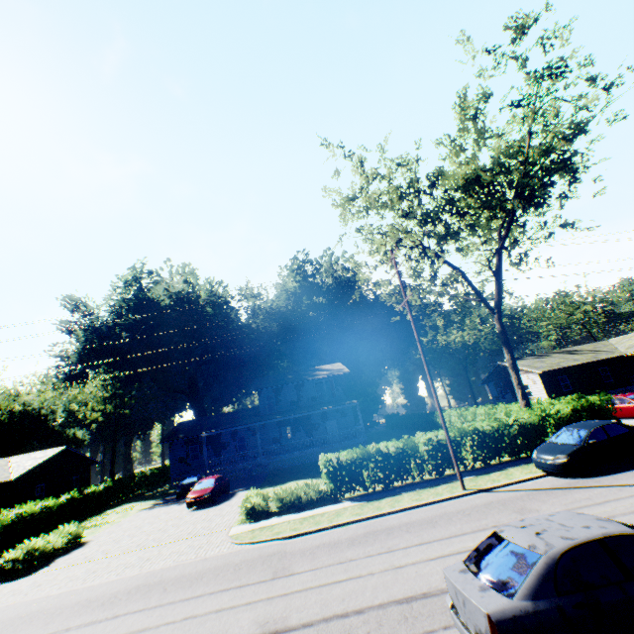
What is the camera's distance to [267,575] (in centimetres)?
960

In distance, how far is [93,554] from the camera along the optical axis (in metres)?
15.9

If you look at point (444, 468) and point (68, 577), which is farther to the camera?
point (444, 468)

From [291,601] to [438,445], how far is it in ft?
38.8

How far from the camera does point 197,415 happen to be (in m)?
56.3

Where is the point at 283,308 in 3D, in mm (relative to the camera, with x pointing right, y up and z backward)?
(-7178, 1821, -68562)

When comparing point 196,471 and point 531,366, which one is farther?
point 531,366

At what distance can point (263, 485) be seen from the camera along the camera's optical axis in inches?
1024

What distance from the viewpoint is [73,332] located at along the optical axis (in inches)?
1905

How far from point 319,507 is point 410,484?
479 cm

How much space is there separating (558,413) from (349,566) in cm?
1559

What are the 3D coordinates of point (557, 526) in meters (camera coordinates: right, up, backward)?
(4.01, -3.50, -5.29)

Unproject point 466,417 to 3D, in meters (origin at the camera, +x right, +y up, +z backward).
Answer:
(15.42, -10.40, -32.78)

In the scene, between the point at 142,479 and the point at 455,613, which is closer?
the point at 455,613

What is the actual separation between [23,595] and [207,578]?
808cm

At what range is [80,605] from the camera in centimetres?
1012

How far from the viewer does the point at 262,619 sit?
737cm

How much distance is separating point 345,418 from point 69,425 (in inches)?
2789

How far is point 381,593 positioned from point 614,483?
9.68 m

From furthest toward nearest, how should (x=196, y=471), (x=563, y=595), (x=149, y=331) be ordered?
(x=149, y=331), (x=196, y=471), (x=563, y=595)

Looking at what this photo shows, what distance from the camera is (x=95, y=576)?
40.9 feet

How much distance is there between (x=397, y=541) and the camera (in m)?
10.1

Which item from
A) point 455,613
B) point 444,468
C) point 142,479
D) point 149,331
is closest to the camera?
point 455,613
